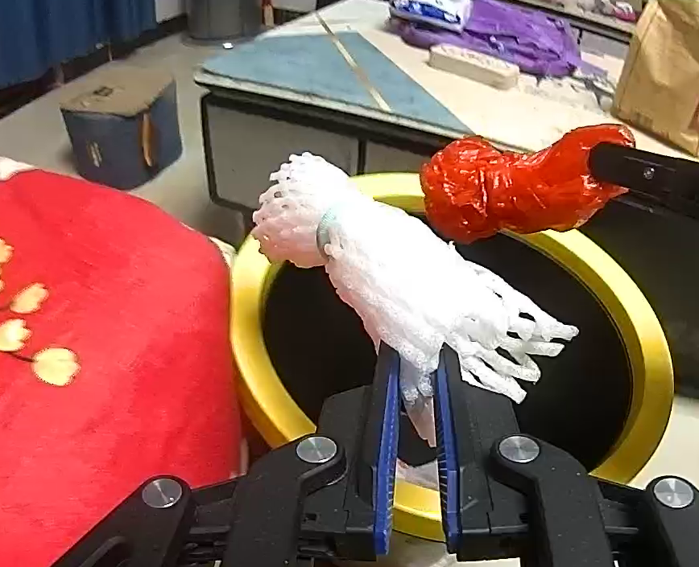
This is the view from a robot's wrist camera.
Operator: Depth to pixel (89, 343), please. No need to be exact.
Robot: 169 millimetres
Operator: Give me the direct distance from pixel (89, 343) to pixel (362, 532). No need to be exact.
Robot: 143 millimetres
Operator: Pixel (598, 149) nearer to the lens than pixel (369, 9)?
Robot: yes
Operator: How far from the camera would you say pixel (362, 532) is? No need to be exact.
Robot: 67 millimetres
Operator: Please estimate how far pixel (482, 215) lies from pixel (324, 156). No need to be exact.
Robot: 533 millimetres
Operator: Of pixel (482, 215) and pixel (519, 94), which sits deeper in the scene?
Robot: pixel (519, 94)
Operator: Need depth of pixel (324, 156) from the camera. No need to be exact.
Robot: 760 millimetres
Operator: How far is pixel (598, 149) to pixel (519, 94)? No need to be exact.
Robot: 624 millimetres
